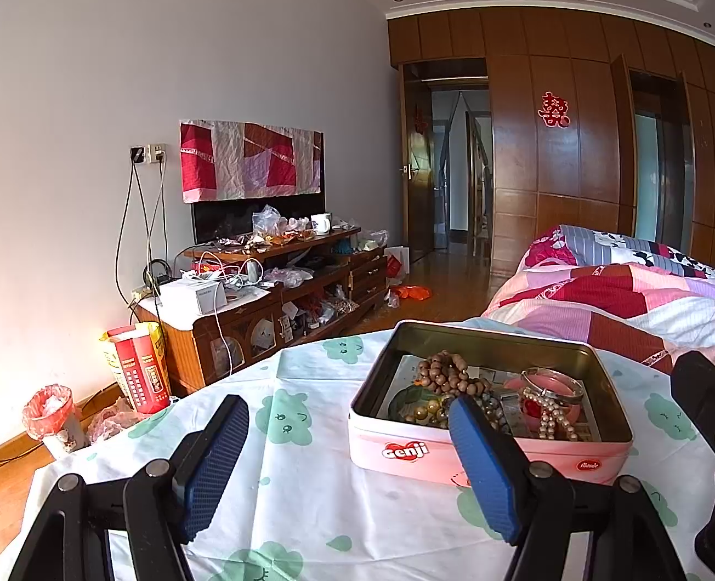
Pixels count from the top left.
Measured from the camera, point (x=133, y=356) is 1006 mm away.
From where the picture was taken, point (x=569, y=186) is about 2318 mm away.
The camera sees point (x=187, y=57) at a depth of 1154 mm.
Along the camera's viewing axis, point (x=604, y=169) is 2097 mm out.
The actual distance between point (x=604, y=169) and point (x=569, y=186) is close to 369 mm.
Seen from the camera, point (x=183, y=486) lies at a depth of 60 mm.
